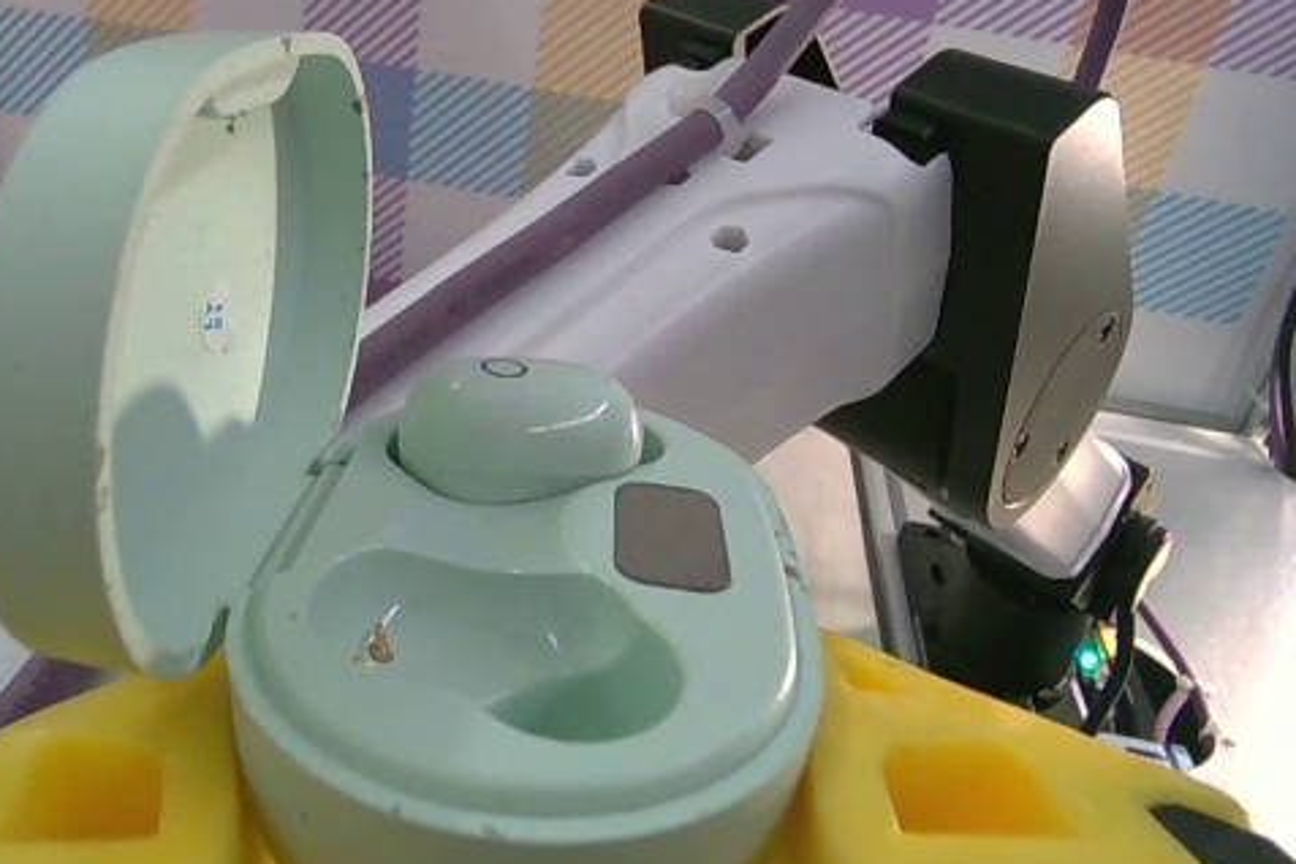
**Question:** Estimate, in the real 3D scene, the distance from the lid @ (169, 278) to the charging case @ (495, 732). Answer in a sentence.
**Answer:** The distance separating the lid @ (169, 278) and the charging case @ (495, 732) is roughly 4.1 centimeters.

**Question:** Determine the length of the mint earbud @ (495, 427). Answer in a sentence.
**Answer:** Based on the photo, the length of the mint earbud @ (495, 427) is estimated at 2.0 centimeters.

**Question:** Pick the farther one: the charging case @ (495, 732) or the mint earbud @ (495, 427). Answer in a sentence.
**Answer:** Between the charging case @ (495, 732) and the mint earbud @ (495, 427), the more distant from the lens is the mint earbud.

